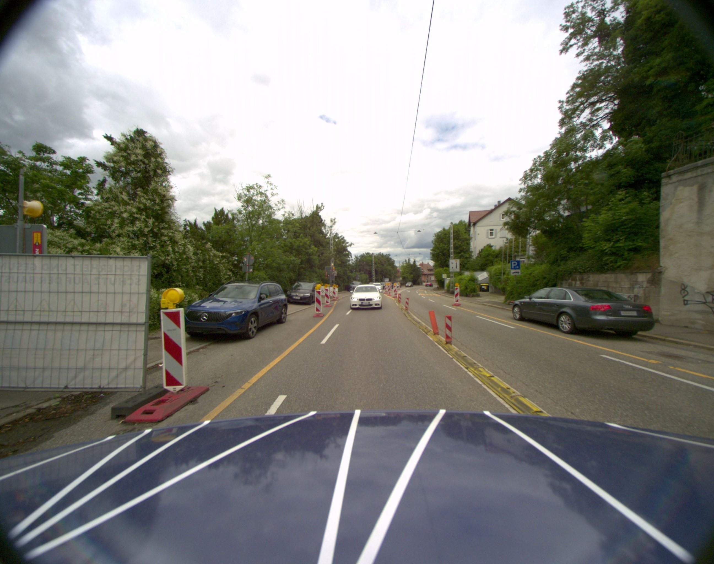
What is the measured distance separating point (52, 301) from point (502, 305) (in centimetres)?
1947

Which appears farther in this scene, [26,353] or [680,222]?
[680,222]

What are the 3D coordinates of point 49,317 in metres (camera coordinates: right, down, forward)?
(-4.03, 0.42, 3.28)

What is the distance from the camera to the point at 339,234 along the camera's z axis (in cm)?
6077

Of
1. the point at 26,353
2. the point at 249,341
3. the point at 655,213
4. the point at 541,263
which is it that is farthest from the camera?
the point at 541,263

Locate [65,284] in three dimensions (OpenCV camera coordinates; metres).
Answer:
(-3.83, -0.01, 3.28)

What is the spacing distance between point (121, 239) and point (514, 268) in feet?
67.6

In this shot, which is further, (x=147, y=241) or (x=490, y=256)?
(x=490, y=256)

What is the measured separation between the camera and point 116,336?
10.7 feet

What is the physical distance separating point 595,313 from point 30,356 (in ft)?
36.3

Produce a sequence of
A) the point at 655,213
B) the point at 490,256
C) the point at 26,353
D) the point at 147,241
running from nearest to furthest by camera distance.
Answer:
the point at 26,353 < the point at 655,213 < the point at 147,241 < the point at 490,256

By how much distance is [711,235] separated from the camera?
22.6 ft

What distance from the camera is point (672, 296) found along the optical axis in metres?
7.79

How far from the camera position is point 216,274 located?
14883 millimetres

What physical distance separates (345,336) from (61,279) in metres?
6.07

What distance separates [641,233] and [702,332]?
12.1ft

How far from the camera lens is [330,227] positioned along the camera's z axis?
118 ft

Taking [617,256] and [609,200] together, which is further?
[609,200]

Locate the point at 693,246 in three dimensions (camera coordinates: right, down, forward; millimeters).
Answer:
(9667, -1098, 7234)

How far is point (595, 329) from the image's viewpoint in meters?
6.66

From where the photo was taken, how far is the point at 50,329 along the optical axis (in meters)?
3.27

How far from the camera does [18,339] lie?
3.25 meters

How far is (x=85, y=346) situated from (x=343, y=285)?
35381 mm
